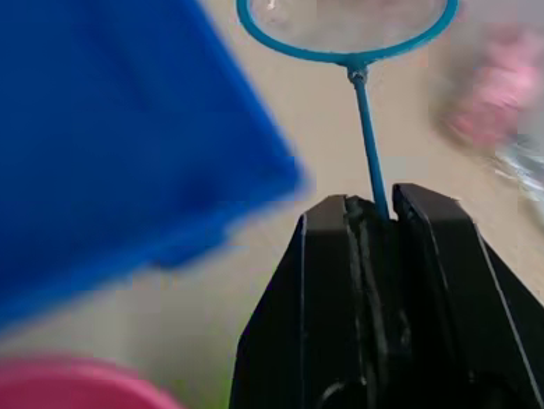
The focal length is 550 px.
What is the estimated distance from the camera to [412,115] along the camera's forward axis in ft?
1.777

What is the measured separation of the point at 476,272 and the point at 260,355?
1.07 inches

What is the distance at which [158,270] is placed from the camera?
0.295 m

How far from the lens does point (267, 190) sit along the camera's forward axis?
26.1 cm

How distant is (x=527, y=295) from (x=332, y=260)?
0.024 metres

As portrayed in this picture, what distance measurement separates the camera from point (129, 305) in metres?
0.280

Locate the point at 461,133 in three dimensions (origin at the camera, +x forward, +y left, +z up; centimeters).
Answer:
(55.2, -19.8, 7.5)

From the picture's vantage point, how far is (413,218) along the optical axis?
73mm

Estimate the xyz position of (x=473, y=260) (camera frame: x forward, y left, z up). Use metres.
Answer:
(0.065, -0.025, -0.007)

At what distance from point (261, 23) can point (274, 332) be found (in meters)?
0.143

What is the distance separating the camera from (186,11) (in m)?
0.300

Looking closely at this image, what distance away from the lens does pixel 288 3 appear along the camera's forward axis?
186 mm

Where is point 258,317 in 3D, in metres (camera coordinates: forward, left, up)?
(0.066, 0.001, -0.013)

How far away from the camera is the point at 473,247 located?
0.220 ft

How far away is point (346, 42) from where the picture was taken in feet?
0.575
